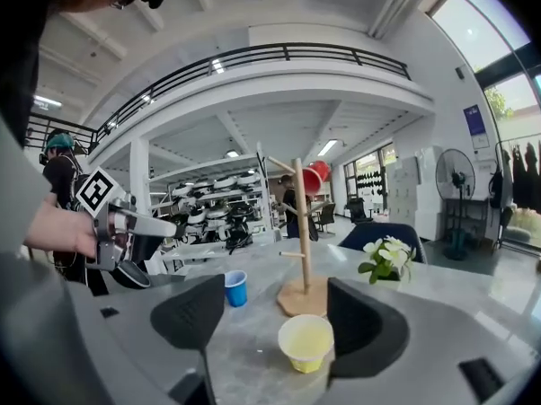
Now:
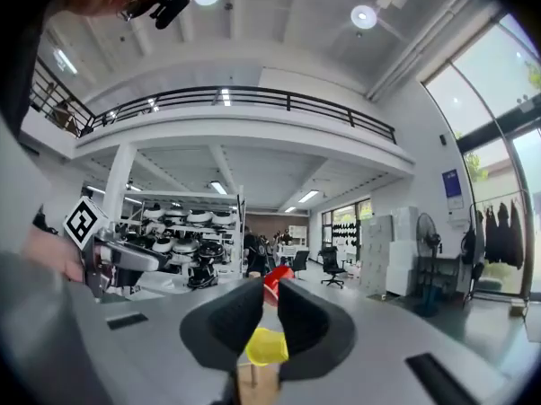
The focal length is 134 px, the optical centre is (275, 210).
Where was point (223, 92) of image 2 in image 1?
[214, 62]
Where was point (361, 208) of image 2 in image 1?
[385, 155]
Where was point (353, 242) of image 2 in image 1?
[379, 191]
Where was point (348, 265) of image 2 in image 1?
[375, 215]
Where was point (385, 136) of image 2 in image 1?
[398, 72]
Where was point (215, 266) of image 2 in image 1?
[248, 223]
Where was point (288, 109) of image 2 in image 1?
[288, 59]
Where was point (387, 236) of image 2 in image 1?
[414, 179]
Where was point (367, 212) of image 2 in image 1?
[390, 158]
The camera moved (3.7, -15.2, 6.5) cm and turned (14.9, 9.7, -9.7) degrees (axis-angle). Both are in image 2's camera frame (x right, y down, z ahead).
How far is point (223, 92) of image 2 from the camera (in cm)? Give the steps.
Match in image 1: (214, 62)
Lens distortion: too large to triangulate
Depth by eye ~ 197.0 cm
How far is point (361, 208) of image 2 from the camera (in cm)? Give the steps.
Match in image 1: (385, 155)
Lens distortion: too large to triangulate
Depth by eye ~ 398.7 cm
